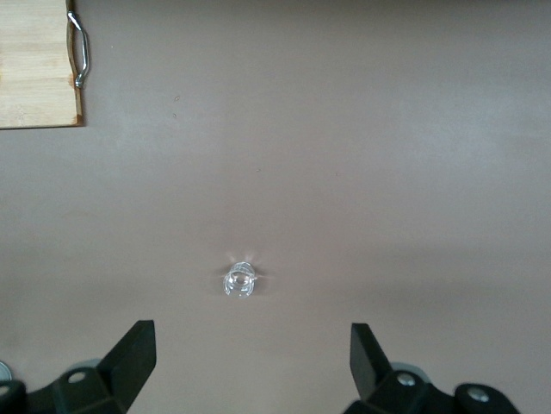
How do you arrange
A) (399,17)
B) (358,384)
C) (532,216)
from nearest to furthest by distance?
(358,384)
(399,17)
(532,216)

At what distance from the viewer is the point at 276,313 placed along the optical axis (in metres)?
0.59

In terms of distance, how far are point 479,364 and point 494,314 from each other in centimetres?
9.8

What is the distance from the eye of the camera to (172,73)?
21.59 inches

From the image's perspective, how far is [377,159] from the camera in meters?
0.56

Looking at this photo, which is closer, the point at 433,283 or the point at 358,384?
the point at 358,384

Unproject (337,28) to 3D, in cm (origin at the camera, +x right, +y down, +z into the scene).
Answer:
(9.7, -29.3, 54.0)

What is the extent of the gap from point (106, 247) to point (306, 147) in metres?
0.39

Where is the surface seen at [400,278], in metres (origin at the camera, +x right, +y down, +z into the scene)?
(0.217, 0.123, 0.586)

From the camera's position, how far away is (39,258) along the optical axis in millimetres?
585

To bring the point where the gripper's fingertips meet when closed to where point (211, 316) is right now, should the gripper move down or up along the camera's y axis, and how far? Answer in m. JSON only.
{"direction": "down", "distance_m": 0.133}

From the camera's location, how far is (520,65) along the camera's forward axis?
546 millimetres

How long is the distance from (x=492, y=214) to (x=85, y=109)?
0.72 metres

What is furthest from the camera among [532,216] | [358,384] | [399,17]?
[532,216]

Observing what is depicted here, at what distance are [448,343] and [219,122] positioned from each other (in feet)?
1.85

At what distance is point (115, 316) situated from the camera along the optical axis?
596 mm

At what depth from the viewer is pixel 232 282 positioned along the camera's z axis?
1.916ft

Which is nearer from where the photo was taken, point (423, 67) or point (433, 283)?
point (423, 67)

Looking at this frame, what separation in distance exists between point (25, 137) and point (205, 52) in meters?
0.34

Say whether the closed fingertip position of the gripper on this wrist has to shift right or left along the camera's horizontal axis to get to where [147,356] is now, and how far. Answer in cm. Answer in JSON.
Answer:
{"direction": "left", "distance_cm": 4.6}

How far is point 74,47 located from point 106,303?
437 mm

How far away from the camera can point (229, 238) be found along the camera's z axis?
579 millimetres

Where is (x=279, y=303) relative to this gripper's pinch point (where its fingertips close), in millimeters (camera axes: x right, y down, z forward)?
(14, 108, 428)

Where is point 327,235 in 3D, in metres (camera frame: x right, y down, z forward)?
(0.086, 0.047, 0.578)

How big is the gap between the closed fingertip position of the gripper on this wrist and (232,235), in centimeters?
42.0

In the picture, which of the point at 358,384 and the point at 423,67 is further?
the point at 423,67

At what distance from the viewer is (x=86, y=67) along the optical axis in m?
0.55
